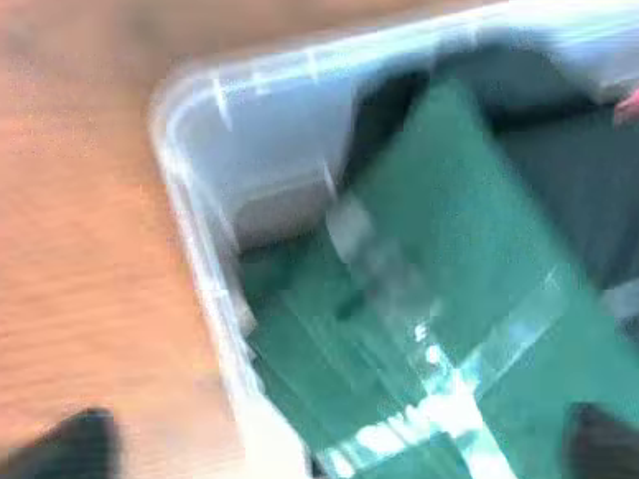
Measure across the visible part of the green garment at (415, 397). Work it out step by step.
Real size ≈ 12.9 cm
Opposite edges: (324, 461), (584, 280)
Size in the image = √((584 − 324)² + (461 − 280)²) = 317 px
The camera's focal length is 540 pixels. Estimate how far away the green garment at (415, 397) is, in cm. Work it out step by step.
Depth = focal length × real size / size in the image = 540 × 12.9 / 317 = 22.0 cm
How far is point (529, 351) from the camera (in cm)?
21.2
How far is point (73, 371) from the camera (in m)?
0.327
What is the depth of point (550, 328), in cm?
21.2
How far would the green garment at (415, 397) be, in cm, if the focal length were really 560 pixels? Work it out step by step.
Depth = focal length × real size / size in the image = 560 × 12.9 / 317 = 22.8 cm
